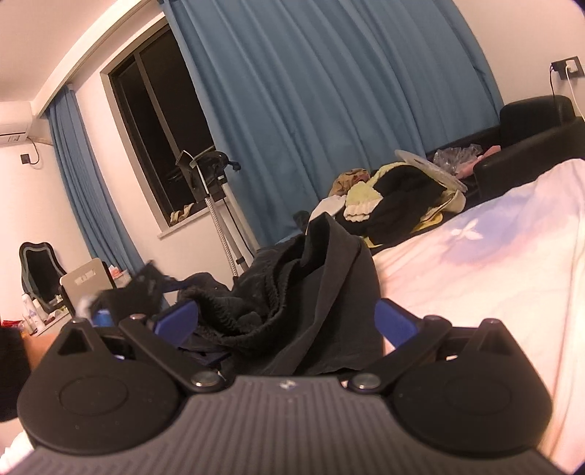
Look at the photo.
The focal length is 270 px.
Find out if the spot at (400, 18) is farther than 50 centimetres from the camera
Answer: yep
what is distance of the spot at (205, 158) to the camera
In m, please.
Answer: It's about 1.199 metres away.
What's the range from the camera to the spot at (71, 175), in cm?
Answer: About 162.2 centimetres from the camera.
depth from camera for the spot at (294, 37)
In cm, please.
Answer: Roughly 121.0 centimetres from the viewpoint.
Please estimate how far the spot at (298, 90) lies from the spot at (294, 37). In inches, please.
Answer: Estimated: 13.1 inches.
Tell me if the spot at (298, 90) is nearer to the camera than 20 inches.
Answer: nope
